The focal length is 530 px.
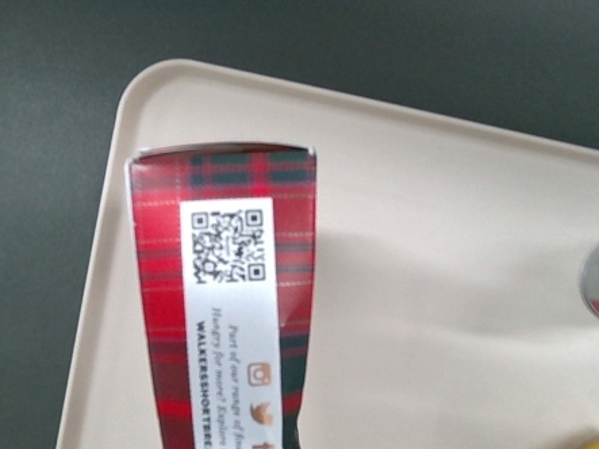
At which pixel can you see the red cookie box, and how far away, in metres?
(229, 338), 0.107 metres

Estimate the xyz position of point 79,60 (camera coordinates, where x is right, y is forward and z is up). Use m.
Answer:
(-0.122, 0.290, 0.091)

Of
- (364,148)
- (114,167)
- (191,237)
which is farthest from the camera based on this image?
(364,148)

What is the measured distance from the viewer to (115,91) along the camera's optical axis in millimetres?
292

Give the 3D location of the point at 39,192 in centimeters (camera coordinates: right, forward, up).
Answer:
(-14.4, 28.5, 1.8)

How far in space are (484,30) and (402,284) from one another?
15.4cm

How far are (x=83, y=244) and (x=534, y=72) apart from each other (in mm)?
278

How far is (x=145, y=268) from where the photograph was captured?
106 mm

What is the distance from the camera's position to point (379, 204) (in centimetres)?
30.4

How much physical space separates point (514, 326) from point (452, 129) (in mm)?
121

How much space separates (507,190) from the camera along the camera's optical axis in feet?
1.026

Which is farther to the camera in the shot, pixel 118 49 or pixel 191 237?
pixel 118 49

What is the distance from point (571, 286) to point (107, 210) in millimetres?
271

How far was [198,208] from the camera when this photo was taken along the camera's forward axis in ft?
0.341

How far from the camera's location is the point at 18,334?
28.2 centimetres

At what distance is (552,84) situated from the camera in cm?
32.0

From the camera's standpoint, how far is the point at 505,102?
12.44 inches

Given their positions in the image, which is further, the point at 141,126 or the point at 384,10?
the point at 384,10
